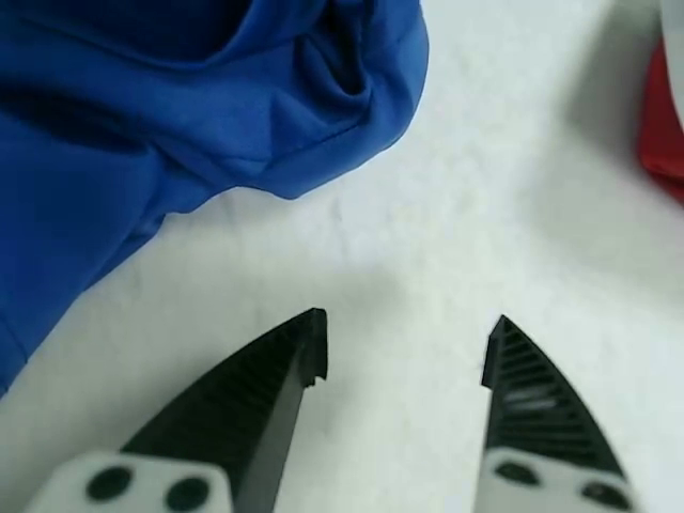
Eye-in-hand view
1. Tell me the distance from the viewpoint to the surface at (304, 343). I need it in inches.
roughly 4.5 in
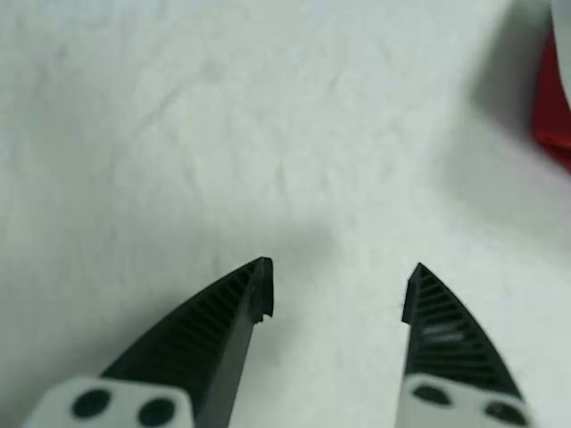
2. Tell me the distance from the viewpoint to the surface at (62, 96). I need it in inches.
roughly 6.2 in
